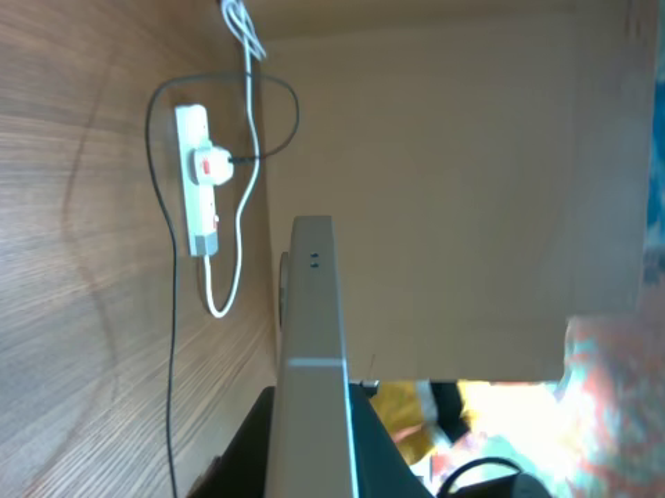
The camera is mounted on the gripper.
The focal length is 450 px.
### Check whether the spot at (x=187, y=86) lies at a greater depth than the spot at (x=495, y=28). Answer yes or no.
No

### Estimate depth: the spot at (x=610, y=390).
That's 2483 millimeters.

### i need the depth for the spot at (x=601, y=305)
977 millimeters from the camera.

### what depth is the spot at (x=15, y=127) at
Around 321 millimeters.

### The spot at (x=485, y=419) is how far from the camera?
Roughly 2604 millimeters.

### i need the depth for the spot at (x=302, y=101)
About 954 millimeters.

### What is the distance between the spot at (x=601, y=305) and the spot at (x=485, y=419), measured point to point?
Straight line: 1865 millimeters.

